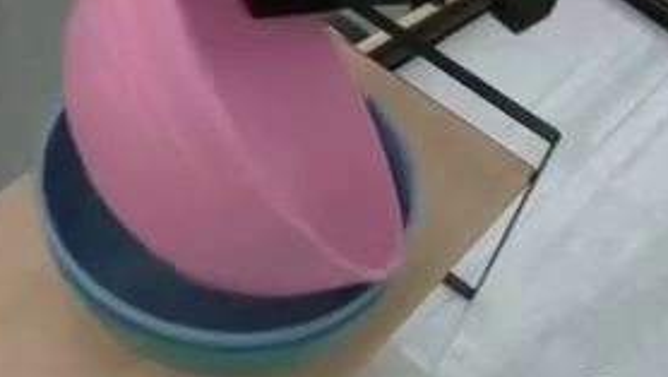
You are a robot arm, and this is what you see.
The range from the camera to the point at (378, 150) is 36.0 centimetres.
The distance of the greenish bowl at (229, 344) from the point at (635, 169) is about 50.9 centimetres.
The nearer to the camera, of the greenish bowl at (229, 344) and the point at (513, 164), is the greenish bowl at (229, 344).
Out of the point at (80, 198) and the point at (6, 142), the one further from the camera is the point at (6, 142).
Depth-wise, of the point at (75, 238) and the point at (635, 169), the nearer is the point at (75, 238).
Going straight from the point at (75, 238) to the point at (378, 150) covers 13.8 centimetres.
